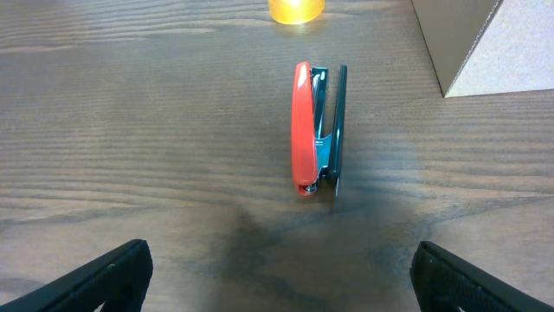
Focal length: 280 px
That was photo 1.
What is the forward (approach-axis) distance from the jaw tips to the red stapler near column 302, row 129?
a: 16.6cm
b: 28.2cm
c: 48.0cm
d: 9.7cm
d: 9.7cm
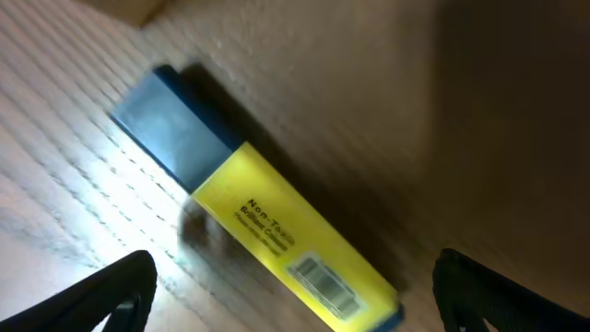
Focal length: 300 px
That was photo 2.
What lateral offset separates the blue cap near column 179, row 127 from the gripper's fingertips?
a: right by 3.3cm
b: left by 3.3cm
b: left by 3.3cm
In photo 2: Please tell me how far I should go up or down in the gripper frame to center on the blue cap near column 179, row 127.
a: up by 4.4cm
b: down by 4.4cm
a: up by 4.4cm
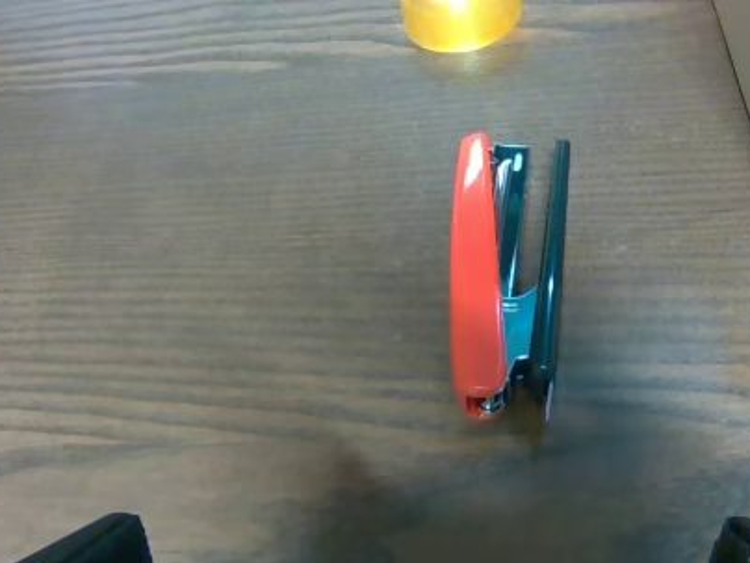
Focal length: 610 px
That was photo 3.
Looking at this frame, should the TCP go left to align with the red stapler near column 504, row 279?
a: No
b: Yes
a: No
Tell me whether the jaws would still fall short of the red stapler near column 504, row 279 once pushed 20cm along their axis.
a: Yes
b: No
b: No
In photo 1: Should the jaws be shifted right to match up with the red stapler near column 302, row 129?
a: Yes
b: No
a: Yes
